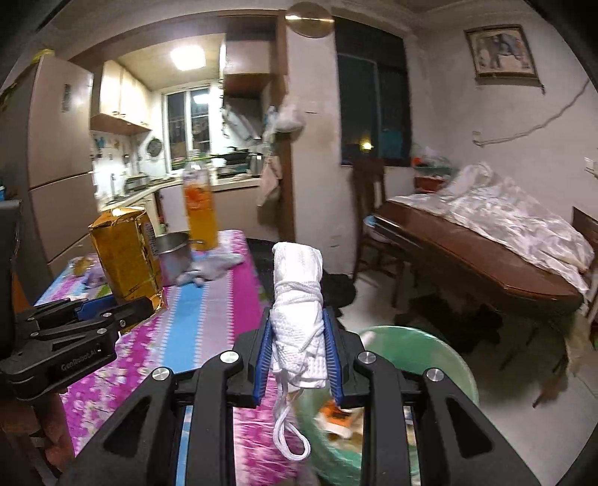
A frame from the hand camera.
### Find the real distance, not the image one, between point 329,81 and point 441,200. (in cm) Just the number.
109.1

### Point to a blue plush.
no blue plush in view

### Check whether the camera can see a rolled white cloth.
yes

